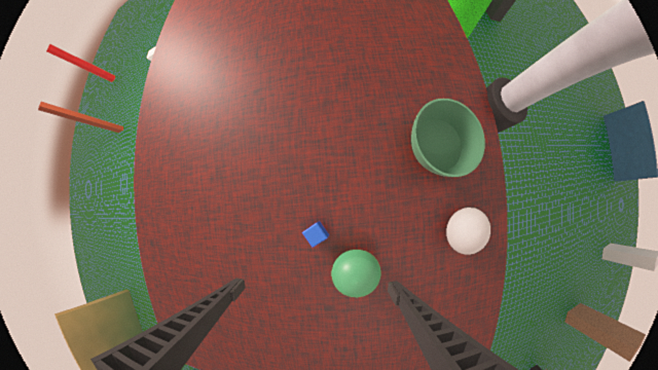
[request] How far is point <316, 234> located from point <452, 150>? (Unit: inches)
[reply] about 9 inches
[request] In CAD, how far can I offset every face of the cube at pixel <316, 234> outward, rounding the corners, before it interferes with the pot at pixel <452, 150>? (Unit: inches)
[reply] about 6 inches
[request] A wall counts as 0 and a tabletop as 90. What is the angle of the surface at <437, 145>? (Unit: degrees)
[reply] about 90 degrees
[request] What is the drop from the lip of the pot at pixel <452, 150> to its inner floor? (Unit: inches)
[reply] about 2 inches
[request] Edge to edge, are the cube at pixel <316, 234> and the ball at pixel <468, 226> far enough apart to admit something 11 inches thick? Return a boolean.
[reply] false
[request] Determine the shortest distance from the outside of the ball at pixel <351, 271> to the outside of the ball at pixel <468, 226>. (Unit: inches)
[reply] about 4 inches
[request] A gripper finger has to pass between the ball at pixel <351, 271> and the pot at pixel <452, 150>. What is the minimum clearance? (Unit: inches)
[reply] about 5 inches
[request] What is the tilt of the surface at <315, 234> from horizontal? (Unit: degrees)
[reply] about 1 degree
